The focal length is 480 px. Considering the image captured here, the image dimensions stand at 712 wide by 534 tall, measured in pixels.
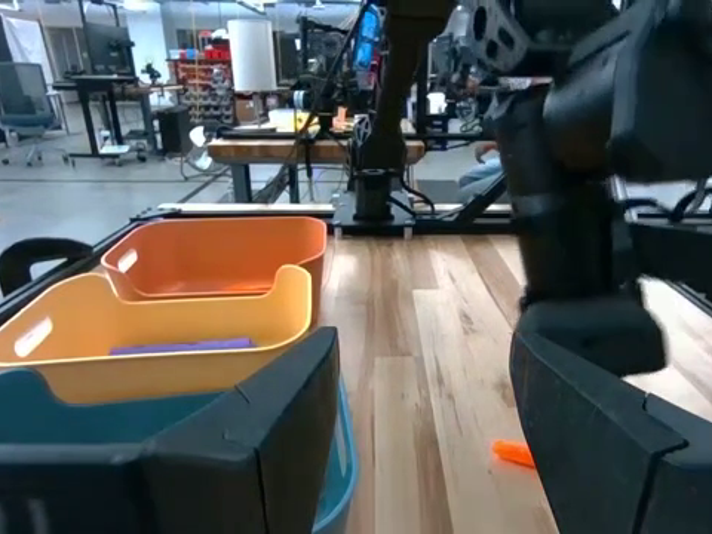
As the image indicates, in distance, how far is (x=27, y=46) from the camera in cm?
402.2

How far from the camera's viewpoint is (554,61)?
244mm

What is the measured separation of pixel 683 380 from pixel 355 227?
1.606 feet

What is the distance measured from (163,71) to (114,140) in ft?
2.50

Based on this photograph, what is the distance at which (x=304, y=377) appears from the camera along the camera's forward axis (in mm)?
80

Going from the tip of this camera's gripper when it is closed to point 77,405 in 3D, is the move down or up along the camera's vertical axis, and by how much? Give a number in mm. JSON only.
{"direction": "down", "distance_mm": 69}

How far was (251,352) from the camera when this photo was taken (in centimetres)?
31.1

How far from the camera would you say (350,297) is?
1.825ft

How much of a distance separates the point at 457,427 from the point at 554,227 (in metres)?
0.17

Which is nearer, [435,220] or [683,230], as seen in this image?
[683,230]

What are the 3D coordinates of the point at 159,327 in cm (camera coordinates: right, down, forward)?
(-17.1, 5.2, 43.2)

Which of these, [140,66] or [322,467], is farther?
[140,66]

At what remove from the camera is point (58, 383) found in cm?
30.9

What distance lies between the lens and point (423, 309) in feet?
1.72

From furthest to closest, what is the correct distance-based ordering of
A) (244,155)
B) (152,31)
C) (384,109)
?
(152,31)
(244,155)
(384,109)

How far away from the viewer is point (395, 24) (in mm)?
491

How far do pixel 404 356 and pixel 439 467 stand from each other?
0.14m

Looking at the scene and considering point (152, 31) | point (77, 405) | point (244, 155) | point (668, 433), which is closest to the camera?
point (668, 433)

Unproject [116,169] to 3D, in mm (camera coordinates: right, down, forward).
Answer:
(-2091, -852, 4368)

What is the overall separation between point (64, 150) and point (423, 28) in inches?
193.29

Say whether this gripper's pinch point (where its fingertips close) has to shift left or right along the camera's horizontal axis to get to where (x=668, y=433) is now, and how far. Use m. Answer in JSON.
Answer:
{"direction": "right", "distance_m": 0.022}

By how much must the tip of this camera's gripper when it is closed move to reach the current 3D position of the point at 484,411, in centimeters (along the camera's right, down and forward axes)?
(8.1, 9.2, 25.6)

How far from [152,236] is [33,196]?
3.71m

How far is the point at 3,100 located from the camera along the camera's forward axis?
13.249ft

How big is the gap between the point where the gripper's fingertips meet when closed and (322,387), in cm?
3.3

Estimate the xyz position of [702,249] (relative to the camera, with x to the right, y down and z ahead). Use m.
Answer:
(0.190, -0.009, 0.248)

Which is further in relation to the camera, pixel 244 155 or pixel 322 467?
pixel 244 155
